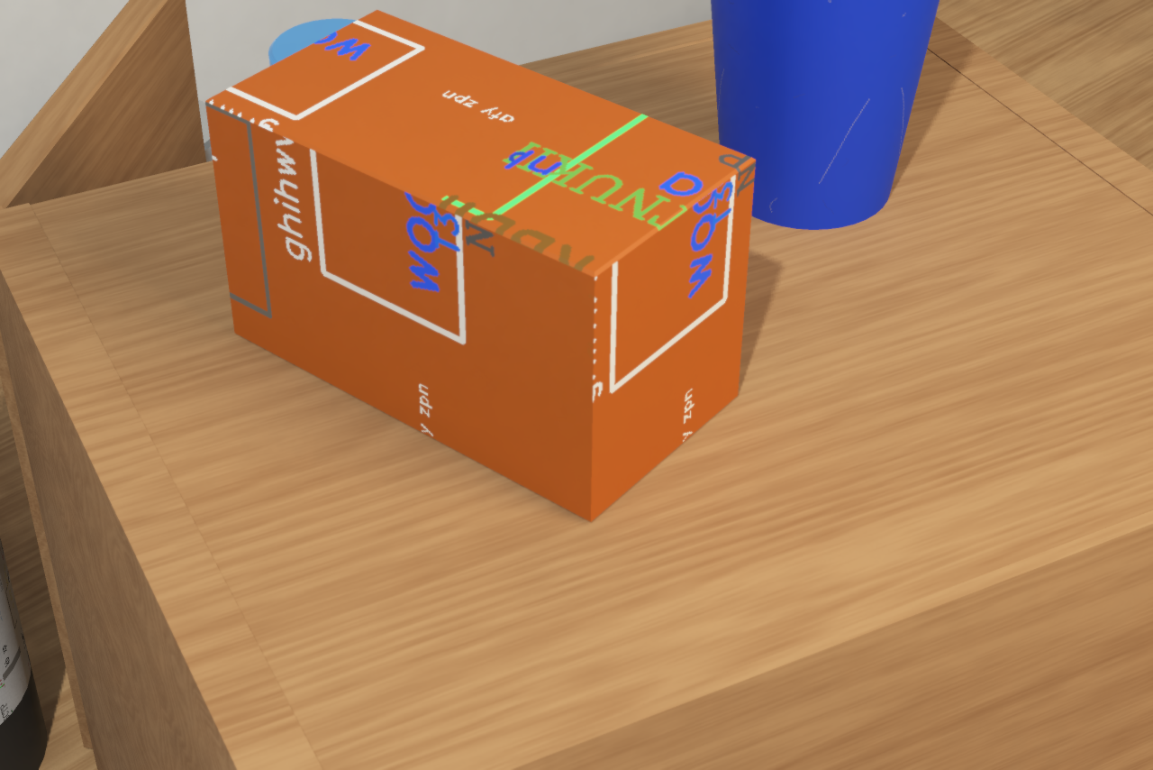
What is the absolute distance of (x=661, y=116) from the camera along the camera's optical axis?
0.646 m

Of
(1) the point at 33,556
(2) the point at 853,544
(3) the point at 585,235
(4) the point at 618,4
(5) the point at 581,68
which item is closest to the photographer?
(3) the point at 585,235

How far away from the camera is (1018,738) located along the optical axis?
20.36 inches

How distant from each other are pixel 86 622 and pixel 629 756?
0.258 metres

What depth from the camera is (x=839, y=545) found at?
1.574 ft

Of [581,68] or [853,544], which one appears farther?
[581,68]

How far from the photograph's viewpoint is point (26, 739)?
738 millimetres

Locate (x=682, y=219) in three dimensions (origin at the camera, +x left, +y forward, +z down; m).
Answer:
(-0.025, 0.461, -0.040)

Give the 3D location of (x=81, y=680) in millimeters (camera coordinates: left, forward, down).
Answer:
(183, 708, 109)

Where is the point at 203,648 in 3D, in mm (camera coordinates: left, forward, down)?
(88, 449, 62)

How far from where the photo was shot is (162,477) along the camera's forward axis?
498 mm

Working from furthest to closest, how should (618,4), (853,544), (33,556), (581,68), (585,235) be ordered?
(618,4) > (33,556) > (581,68) > (853,544) > (585,235)

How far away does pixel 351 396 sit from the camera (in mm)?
526

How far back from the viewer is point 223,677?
1.451 feet

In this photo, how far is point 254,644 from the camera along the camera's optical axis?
0.451m

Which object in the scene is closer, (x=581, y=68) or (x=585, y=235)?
(x=585, y=235)

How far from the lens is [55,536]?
64.6cm

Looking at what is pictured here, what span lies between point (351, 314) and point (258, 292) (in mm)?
37

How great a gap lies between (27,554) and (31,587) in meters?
0.022

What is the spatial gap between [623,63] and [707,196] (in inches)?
8.66

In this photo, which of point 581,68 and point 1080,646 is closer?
point 1080,646

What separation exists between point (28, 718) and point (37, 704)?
0.039 feet

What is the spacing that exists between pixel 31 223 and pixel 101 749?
22.3cm
